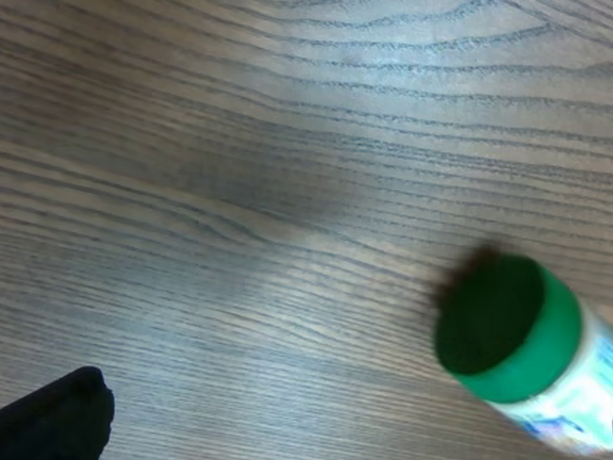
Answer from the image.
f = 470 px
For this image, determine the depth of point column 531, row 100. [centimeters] ~21.3 centimetres
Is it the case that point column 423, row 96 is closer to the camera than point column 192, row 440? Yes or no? Yes
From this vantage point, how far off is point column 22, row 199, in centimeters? ~21.4 centimetres
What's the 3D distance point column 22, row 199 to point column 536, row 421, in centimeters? ~24.6 centimetres
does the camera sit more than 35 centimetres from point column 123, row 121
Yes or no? No
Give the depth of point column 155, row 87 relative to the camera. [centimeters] ~20.1 centimetres
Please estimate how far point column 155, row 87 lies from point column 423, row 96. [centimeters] ~11.6 centimetres
